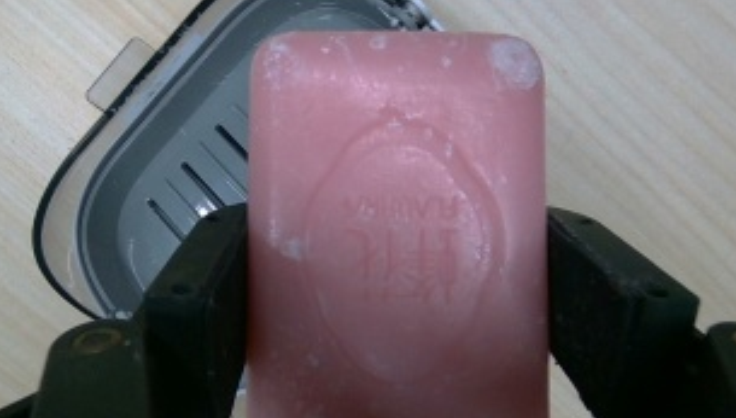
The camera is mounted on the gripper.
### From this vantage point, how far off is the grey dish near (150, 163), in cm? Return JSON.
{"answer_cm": 16.7}

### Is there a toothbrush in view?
No, there is no toothbrush in view.

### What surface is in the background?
Light wood-grain surface.

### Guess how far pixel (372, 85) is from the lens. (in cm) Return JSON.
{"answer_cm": 8.4}

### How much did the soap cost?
Can't tell from the photo.

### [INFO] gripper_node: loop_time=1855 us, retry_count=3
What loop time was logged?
1855 us

